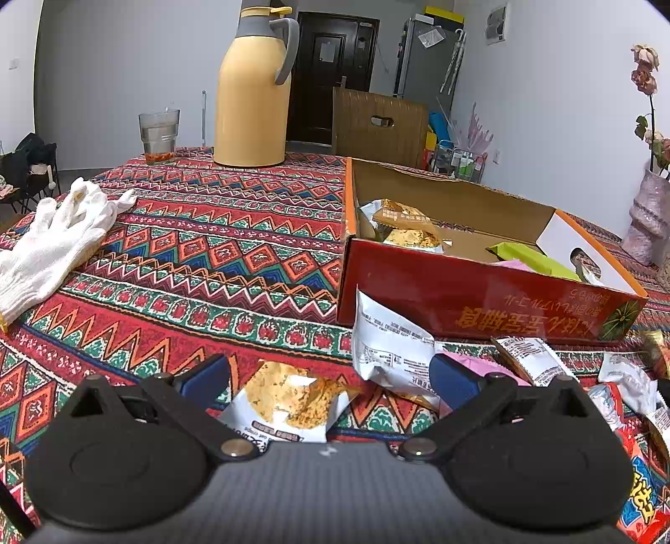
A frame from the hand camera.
### Pick the farther one: the spot at pixel (293, 193) or the spot at pixel (228, 284).
In terms of distance to the camera, between the spot at pixel (293, 193) and the spot at pixel (228, 284) the larger belongs to the spot at pixel (293, 193).

### I want to know how far the spot at pixel (254, 69) is from the camera.
The spot at pixel (254, 69) has a depth from the camera of 431 mm.

### How much distance separates the camera from the spot at pixel (374, 70)?
The spot at pixel (374, 70) has a depth from the camera of 3872 mm.

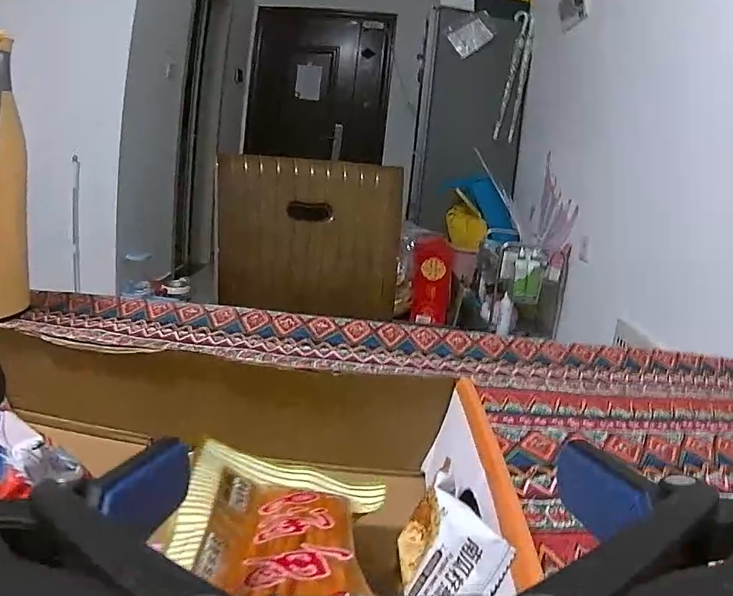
### Pick the farther one: the spot at pixel (682, 323) or the spot at pixel (426, 59).
In terms of distance to the camera, between the spot at pixel (682, 323) and the spot at pixel (426, 59) the larger belongs to the spot at pixel (426, 59).

### I want to know how far the spot at pixel (63, 172) is from the camera.
The spot at pixel (63, 172) has a depth from the camera of 2578 mm.

### How much distance separates the camera from the spot at pixel (154, 29)?
The spot at pixel (154, 29) has a depth from the camera of 2675 mm.

